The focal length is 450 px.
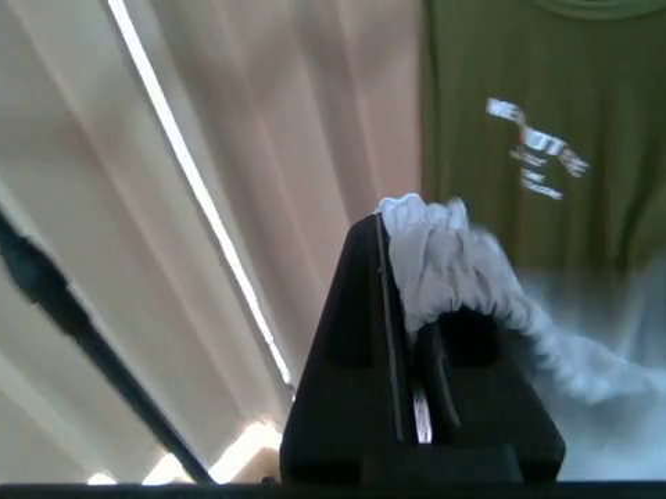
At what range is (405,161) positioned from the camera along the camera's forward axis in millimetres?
715

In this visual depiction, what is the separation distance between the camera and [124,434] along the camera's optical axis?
0.96 m

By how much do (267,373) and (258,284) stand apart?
0.22m

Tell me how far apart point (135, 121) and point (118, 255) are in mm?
222

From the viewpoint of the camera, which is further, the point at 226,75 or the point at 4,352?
the point at 4,352

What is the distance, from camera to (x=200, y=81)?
0.57 metres

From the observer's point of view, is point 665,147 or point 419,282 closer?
point 419,282

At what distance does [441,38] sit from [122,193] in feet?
1.54

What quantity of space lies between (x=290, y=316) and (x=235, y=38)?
0.48 m

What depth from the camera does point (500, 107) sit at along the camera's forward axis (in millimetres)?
454

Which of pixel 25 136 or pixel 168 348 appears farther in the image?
pixel 168 348

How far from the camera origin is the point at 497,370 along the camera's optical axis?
0.08 m

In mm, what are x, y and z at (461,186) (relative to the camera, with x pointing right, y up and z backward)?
(163, 80, -554)

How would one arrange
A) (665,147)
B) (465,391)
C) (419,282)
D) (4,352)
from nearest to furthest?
(465,391) < (419,282) < (665,147) < (4,352)

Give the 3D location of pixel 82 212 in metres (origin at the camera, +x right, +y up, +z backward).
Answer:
(-0.346, 0.052, -0.639)

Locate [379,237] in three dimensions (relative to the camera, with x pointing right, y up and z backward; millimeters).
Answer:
(13, 3, -120)

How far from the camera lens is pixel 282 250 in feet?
2.47

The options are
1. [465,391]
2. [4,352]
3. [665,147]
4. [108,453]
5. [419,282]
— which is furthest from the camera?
[108,453]

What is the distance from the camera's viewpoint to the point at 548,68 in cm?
38.3

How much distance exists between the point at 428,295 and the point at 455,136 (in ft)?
1.53

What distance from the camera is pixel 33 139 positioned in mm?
564

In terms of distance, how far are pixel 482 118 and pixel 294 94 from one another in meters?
0.26

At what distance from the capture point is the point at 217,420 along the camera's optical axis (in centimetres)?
98.9
